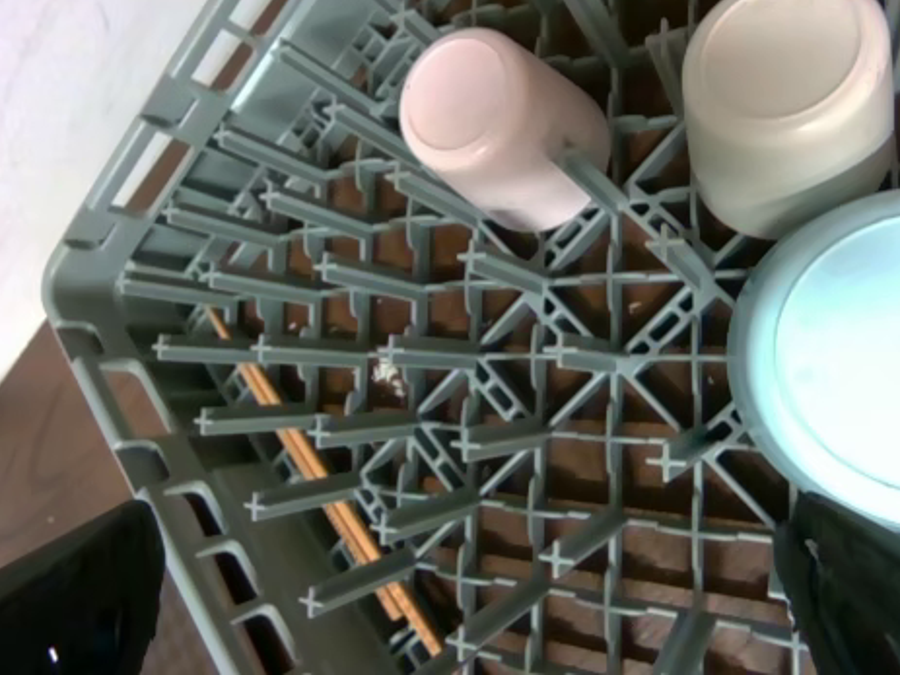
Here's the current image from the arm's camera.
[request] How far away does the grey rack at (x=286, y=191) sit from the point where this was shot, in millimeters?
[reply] 364 millimeters.
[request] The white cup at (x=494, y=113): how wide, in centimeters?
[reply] It's about 8.4 centimeters across.
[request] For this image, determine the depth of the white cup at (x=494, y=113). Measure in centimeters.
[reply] It's 23.6 centimeters away.
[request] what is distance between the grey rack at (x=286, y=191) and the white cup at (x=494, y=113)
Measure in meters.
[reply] Looks like 0.171 meters.
